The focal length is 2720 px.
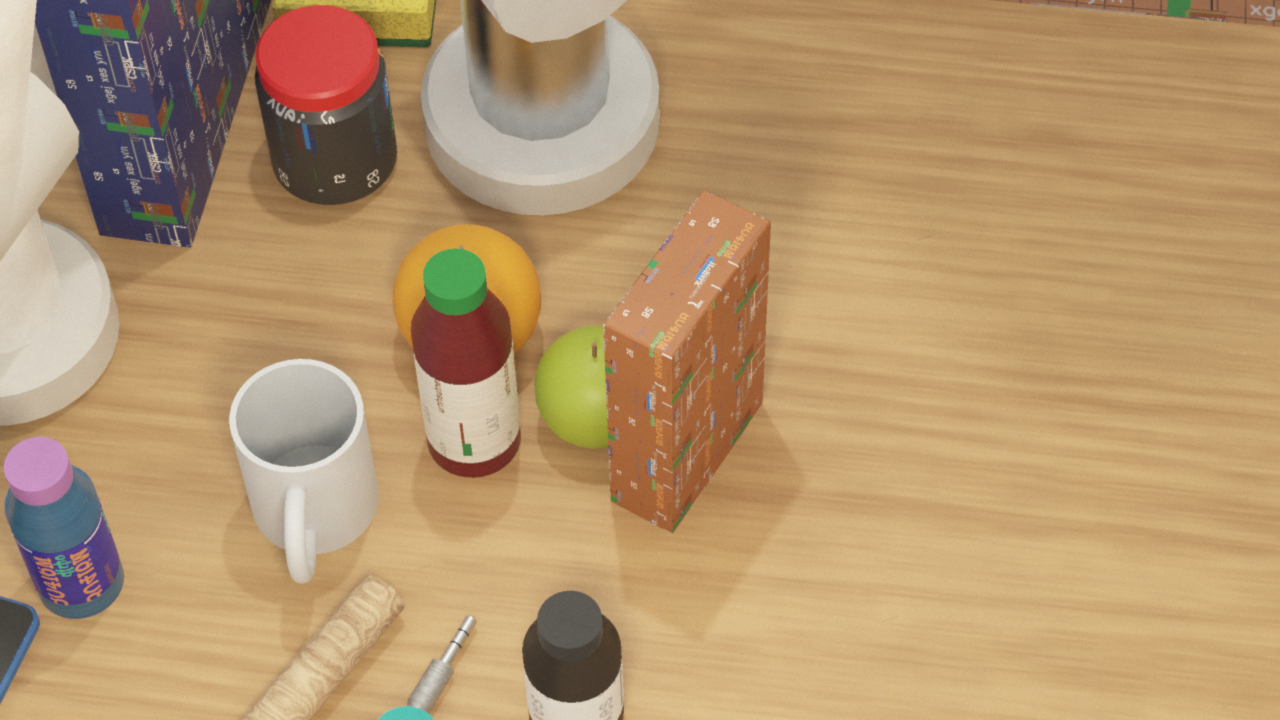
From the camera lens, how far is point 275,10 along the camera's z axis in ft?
5.04

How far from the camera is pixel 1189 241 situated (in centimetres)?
147.7

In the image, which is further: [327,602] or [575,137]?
[575,137]

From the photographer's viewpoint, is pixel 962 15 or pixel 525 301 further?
pixel 962 15

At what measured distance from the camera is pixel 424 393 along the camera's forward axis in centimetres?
135.2

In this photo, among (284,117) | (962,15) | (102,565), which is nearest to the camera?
(102,565)

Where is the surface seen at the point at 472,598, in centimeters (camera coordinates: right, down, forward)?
(-8.4, 12.0, 136.1)

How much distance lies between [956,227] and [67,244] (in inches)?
18.85

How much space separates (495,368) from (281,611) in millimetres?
166

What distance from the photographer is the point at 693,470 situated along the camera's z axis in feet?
4.46

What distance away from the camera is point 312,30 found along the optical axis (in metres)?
1.44

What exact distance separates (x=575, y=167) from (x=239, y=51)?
0.21 metres

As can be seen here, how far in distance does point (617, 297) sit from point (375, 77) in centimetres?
17.4

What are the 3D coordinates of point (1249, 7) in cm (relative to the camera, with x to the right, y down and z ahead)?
(54.4, -31.5, 242.4)

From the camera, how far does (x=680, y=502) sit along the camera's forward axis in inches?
53.78

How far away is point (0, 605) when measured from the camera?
4.440 ft

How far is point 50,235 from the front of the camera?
1.45 meters
